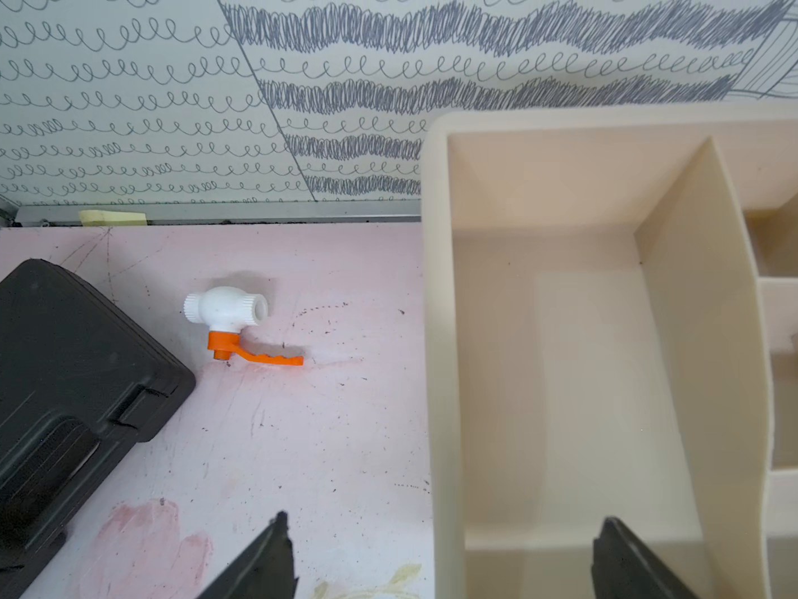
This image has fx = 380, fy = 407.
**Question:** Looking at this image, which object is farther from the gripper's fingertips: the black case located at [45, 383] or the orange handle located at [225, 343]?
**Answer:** the black case

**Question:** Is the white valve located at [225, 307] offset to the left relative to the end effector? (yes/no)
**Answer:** yes

